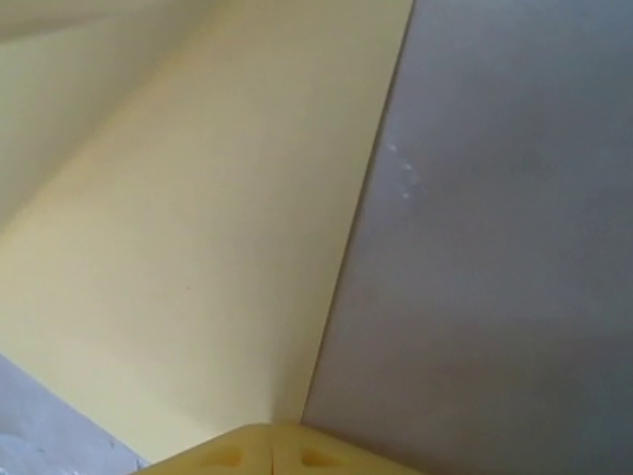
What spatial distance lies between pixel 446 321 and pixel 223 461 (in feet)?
0.108

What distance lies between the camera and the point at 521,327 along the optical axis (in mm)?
70

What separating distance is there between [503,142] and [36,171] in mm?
73

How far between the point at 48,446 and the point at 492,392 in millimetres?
99

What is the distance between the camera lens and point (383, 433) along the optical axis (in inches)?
3.34

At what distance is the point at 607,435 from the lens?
0.229 ft

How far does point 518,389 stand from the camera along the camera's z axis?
0.239 ft

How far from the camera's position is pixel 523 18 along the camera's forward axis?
58 mm

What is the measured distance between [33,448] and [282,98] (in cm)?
10.6

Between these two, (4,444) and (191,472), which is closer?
(191,472)

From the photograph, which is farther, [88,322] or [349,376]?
[88,322]

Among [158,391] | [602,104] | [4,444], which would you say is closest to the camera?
[602,104]

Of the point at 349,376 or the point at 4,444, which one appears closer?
the point at 349,376

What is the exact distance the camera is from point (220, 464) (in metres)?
0.079

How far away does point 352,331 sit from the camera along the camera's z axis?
0.081 m

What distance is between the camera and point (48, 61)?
0.086m

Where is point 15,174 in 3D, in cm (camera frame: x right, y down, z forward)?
(-4.9, -1.0, 10.1)

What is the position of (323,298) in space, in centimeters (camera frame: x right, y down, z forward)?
(0.1, 0.8, 8.1)

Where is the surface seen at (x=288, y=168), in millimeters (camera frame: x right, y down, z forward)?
(-3, -8, 76)

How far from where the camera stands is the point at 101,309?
10.5 centimetres

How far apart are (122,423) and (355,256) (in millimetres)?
63

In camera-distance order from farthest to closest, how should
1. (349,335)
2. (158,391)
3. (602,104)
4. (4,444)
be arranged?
(4,444) > (158,391) > (349,335) > (602,104)

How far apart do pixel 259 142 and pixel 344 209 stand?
13mm
